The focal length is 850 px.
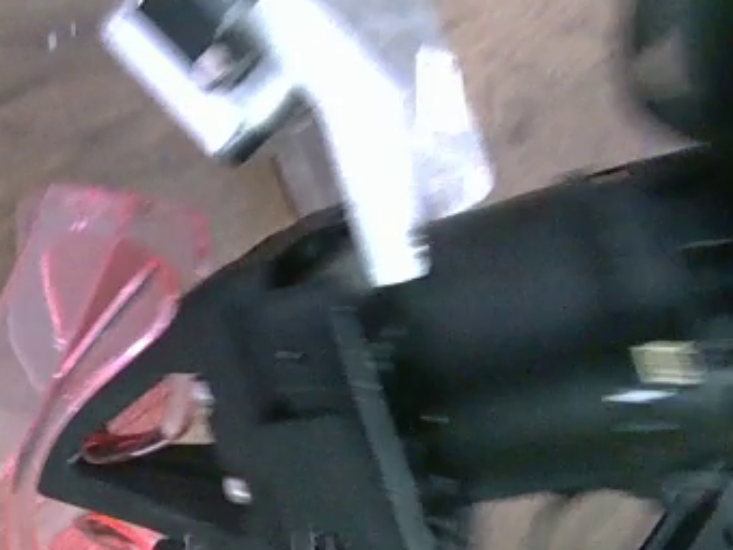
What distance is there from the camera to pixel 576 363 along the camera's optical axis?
5.67 inches

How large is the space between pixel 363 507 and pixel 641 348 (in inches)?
2.01

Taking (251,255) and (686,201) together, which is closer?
(686,201)

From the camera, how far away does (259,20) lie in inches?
5.77

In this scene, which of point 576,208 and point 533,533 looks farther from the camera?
point 533,533

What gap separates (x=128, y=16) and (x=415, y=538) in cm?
10.2

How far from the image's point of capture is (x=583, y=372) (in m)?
0.144

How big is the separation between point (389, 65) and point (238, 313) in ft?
0.533

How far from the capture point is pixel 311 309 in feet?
0.423

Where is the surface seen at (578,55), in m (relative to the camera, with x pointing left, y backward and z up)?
(-0.099, -0.415, 0.104)

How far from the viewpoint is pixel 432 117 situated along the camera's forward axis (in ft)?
0.981

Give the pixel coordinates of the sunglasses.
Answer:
(14,400)

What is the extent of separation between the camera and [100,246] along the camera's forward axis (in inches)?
6.73

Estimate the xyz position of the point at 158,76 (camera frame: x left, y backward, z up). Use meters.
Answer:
(0.039, -0.153, 0.037)

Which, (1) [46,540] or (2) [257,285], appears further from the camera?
(1) [46,540]

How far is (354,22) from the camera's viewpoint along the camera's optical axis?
11.08 inches

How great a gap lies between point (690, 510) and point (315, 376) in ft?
1.190

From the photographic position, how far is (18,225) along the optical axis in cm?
23.8
